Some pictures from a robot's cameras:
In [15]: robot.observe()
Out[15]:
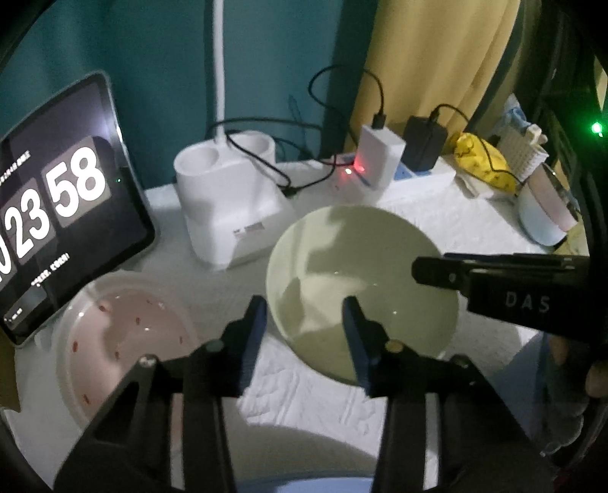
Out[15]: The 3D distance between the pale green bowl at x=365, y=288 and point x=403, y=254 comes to 0.041m.
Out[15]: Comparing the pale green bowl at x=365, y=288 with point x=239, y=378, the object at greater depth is the pale green bowl at x=365, y=288.
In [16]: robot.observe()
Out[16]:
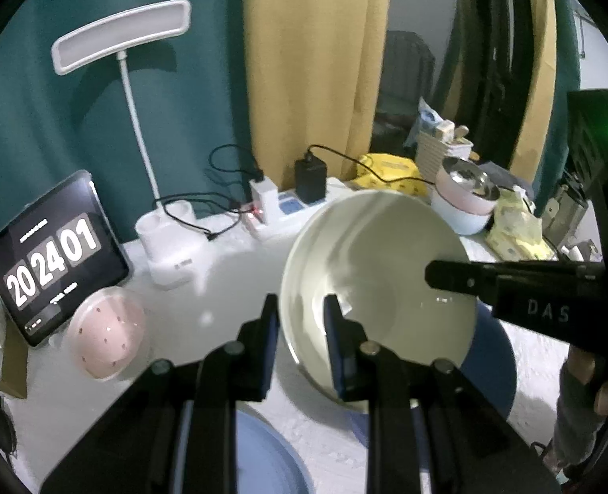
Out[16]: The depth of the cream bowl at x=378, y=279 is 0.172m.
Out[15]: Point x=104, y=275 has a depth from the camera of 0.112m.
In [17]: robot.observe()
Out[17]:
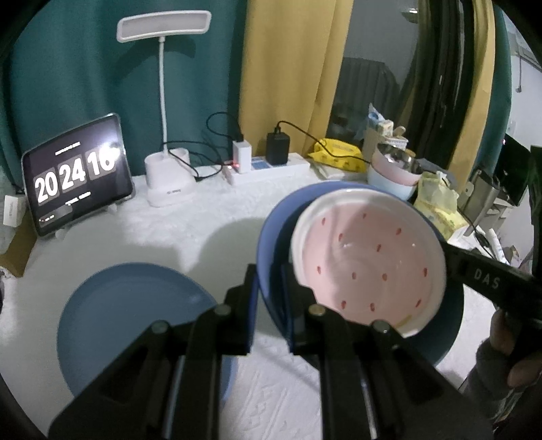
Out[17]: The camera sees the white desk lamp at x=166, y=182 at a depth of 0.366m.
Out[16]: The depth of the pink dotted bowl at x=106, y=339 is 0.224m.
